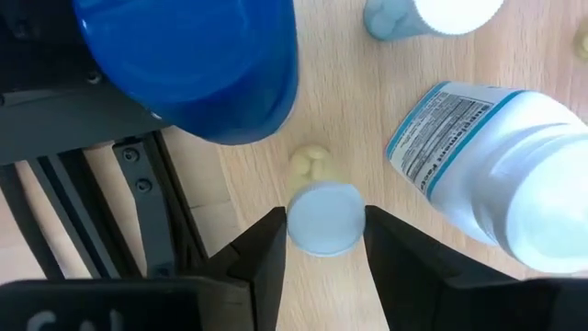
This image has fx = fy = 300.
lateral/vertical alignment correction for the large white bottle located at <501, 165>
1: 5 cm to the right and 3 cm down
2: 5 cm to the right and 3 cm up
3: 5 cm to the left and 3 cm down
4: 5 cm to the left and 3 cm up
2: 5 cm to the right and 3 cm up
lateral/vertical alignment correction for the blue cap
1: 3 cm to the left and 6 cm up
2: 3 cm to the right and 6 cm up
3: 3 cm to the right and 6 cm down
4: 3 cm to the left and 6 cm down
1: 3 cm to the left and 6 cm up
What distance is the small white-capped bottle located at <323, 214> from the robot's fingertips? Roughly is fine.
1 cm
